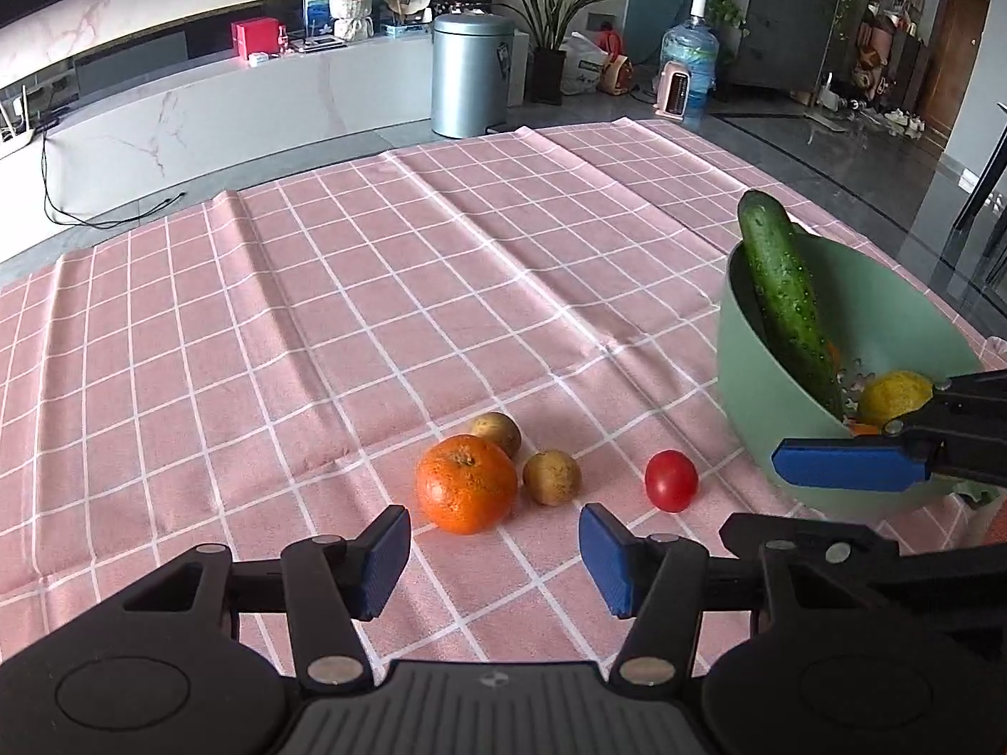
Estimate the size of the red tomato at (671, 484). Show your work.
Real size ≈ 3.1 cm
Opposite edges: (671, 449), (671, 514)
Size in pixels = 514 − 449 = 65 px
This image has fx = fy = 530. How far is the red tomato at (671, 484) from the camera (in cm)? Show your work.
Depth = focal length × real size ÷ size in pixels = 530 × 3.1 ÷ 65 = 25.3 cm
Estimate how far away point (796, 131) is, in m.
2.289
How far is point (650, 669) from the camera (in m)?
0.061
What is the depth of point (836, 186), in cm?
177.1
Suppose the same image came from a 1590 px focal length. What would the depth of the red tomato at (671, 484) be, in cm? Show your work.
Depth = focal length × real size ÷ size in pixels = 1590 × 3.1 ÷ 65 = 75.8 cm
